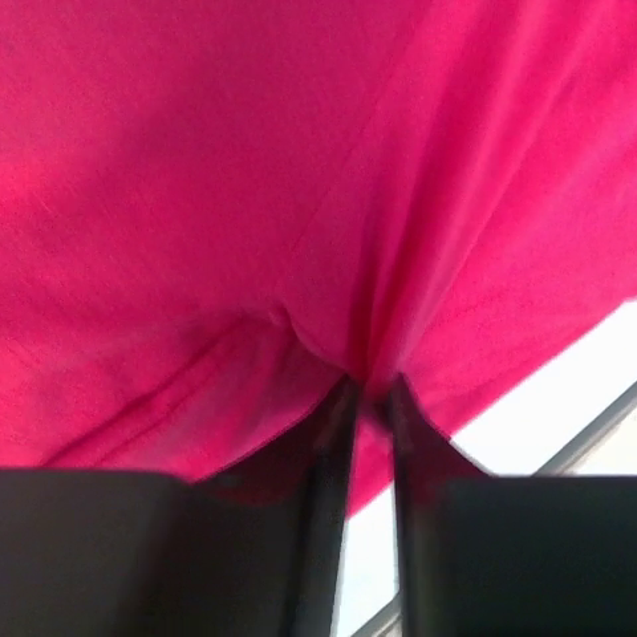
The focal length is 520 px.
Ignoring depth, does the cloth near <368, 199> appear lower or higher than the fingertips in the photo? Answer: higher
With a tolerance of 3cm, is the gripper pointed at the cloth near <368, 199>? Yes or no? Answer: no
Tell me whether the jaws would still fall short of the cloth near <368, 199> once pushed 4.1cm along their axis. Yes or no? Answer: no
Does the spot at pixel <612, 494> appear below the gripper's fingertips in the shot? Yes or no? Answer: yes
